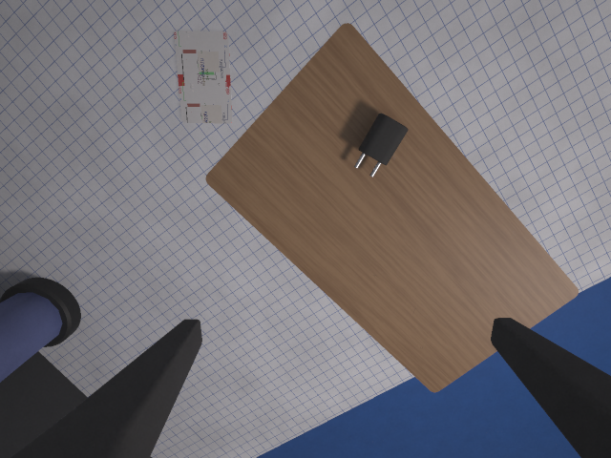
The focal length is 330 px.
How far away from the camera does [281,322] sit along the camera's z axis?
1.370ft

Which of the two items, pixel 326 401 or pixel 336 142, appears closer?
pixel 336 142

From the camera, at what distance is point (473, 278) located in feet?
1.278

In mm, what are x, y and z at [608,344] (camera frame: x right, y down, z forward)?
(1243, 476, 1350)

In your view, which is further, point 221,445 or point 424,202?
point 221,445

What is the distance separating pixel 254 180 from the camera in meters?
0.365

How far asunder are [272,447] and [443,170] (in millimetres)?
447

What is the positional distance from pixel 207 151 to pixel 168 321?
0.736 feet

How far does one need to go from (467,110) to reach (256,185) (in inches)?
9.20

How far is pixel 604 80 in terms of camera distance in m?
0.323

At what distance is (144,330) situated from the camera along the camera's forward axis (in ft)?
1.407

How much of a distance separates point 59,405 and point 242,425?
241 millimetres

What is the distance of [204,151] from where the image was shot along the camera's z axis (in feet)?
1.175

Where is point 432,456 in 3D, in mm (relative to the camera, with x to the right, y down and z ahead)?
(604, 1080, 1561)

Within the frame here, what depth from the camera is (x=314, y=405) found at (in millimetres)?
454

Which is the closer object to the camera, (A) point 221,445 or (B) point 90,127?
(B) point 90,127

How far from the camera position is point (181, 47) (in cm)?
32.8
